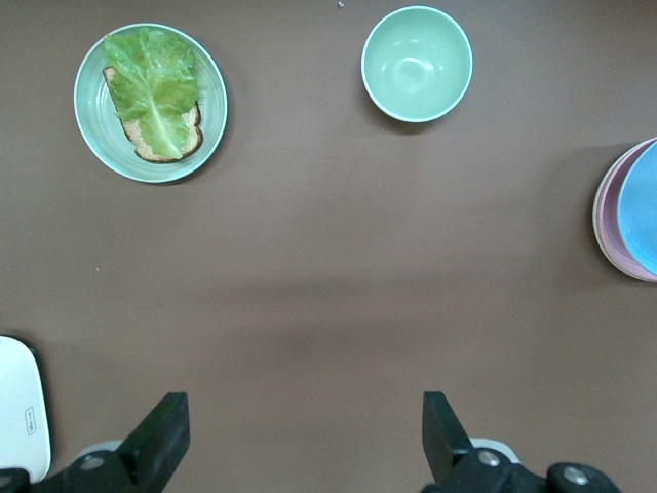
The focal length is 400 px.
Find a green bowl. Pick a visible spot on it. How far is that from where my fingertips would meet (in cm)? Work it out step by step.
Where the fingertips would meet: pixel (306, 401), depth ≈ 16.4 cm
Green bowl: pixel (417, 64), depth ≈ 51.2 cm
Ahead = object depth - fingertip depth = 51.2 - 16.4 = 34.8 cm
Right of the fingertips ≈ 12.1 cm
Down from the fingertips ≈ -30.4 cm
Straight-line distance = sqrt(ahead^2 + right^2 + down^2) = sqrt(34.8^2 + 12.1^2 + (-30.4)^2) = 47.8 cm
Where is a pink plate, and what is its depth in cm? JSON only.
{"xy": [610, 220], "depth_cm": 51.7}
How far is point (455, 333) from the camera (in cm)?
57.2
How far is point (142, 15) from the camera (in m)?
0.523
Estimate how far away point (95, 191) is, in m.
0.551
